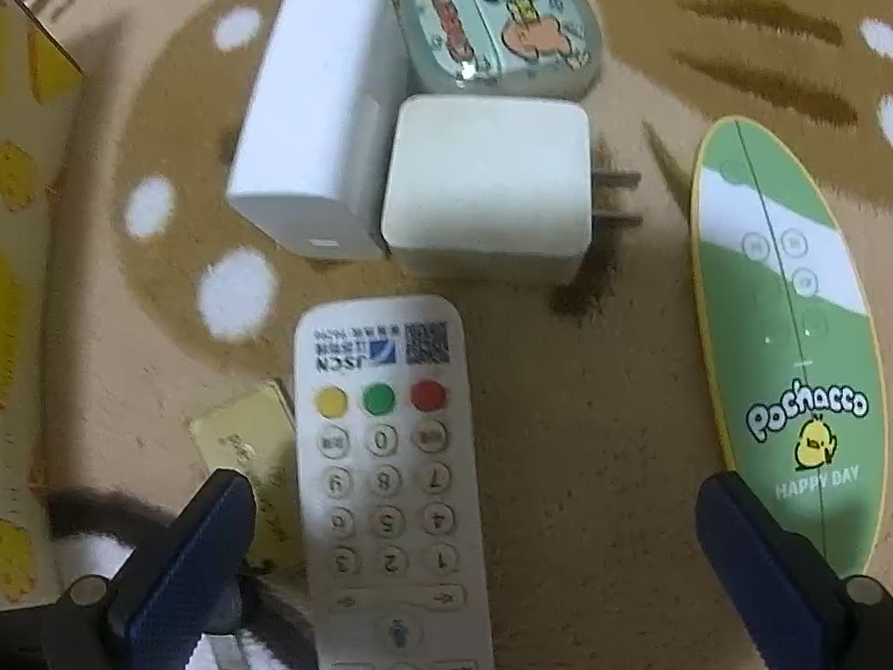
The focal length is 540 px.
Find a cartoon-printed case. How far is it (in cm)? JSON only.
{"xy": [499, 32], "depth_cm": 13.7}
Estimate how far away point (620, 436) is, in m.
0.133
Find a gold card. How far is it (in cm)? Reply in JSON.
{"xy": [244, 450], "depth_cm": 13.6}
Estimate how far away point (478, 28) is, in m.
0.137
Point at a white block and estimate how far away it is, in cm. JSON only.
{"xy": [315, 120], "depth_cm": 10.9}
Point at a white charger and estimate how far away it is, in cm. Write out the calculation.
Pixel: (486, 186)
Opposite edges: (388, 181), (592, 195)
Size in pixels = sqrt((592 - 388)**2 + (195 - 181)**2) = 204 px
True size ~ 5.0 cm
Distance from the camera = focal length * true size / size in pixels = 540 * 5.0 / 204 = 13.2 cm
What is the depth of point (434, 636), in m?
0.110
